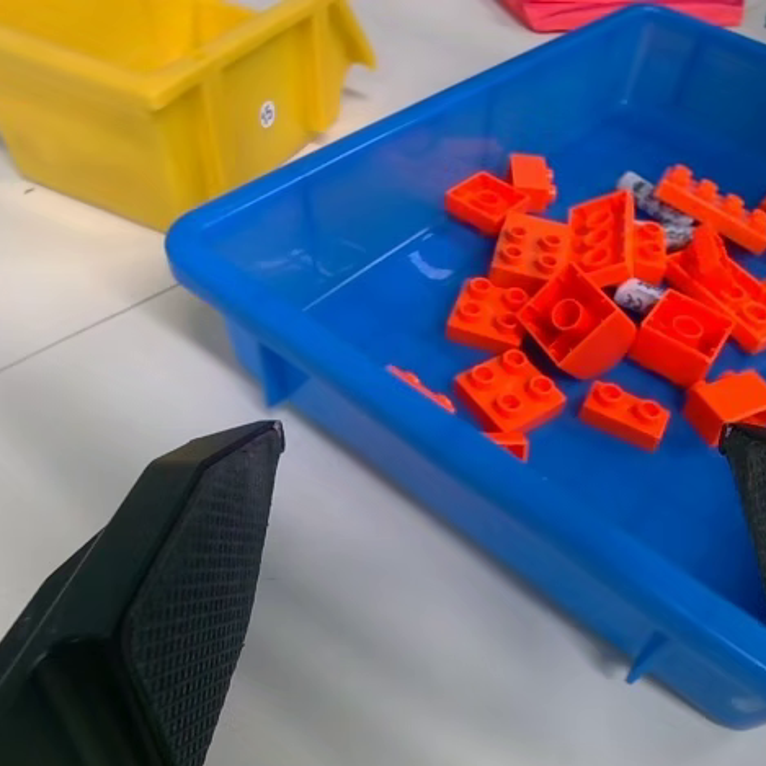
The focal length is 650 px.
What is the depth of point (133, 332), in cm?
25.1
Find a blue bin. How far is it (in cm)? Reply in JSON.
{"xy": [334, 262], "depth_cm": 26.3}
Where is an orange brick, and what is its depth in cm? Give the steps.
Location: (616, 412)
Edges: (586, 397), (664, 432)
Size in the image = sqrt((664 - 586)^2 + (432 - 397)^2) = 85 px
Physical size: about 3.0 cm
Distance from the camera = focal length * physical size / size in the image = 650 * 3.0 / 85 = 22.9 cm
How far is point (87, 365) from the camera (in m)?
0.240
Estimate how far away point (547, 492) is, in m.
0.150
